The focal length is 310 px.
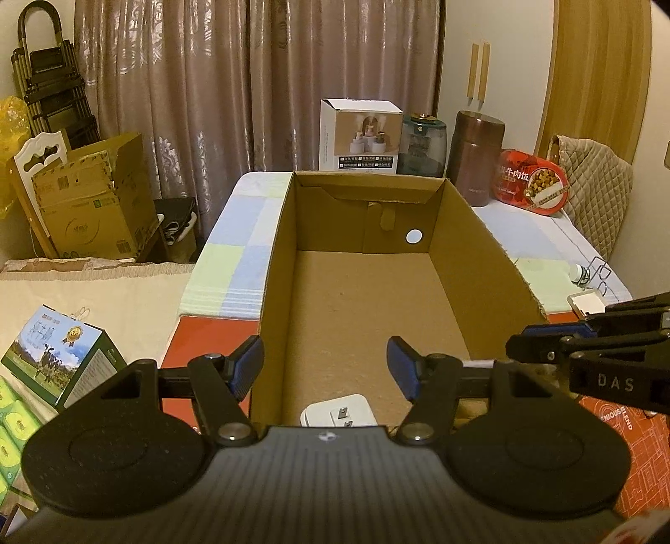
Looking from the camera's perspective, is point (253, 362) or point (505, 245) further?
point (505, 245)

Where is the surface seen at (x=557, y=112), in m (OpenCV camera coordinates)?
(0.610, -0.407, 0.586)

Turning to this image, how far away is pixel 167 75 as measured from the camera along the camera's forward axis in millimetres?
1172

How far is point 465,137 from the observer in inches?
21.98

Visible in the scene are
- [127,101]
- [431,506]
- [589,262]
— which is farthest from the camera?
[127,101]

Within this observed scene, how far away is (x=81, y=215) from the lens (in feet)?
2.720

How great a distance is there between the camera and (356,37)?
44.89 inches

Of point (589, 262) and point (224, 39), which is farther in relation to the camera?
point (224, 39)

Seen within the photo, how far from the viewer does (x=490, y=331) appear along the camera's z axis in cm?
28.0

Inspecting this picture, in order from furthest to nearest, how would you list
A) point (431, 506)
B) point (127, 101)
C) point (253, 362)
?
point (127, 101), point (253, 362), point (431, 506)

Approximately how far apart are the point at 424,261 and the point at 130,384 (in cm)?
44.0

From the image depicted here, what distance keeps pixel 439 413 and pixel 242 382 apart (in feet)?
0.237

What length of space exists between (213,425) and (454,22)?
1509 mm

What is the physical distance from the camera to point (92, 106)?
1207 mm

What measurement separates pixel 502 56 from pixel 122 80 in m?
1.701

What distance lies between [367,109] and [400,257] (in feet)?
0.905

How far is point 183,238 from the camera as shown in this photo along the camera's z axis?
1421 millimetres

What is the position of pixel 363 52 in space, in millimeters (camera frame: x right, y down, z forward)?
(167, -977, 1182)

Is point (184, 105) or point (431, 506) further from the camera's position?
point (184, 105)

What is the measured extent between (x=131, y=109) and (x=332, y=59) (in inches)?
41.57

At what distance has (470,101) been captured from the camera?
0.985 m

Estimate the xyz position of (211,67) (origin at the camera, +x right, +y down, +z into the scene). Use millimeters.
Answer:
(-543, -933, 1185)

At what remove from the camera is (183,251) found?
1461 millimetres
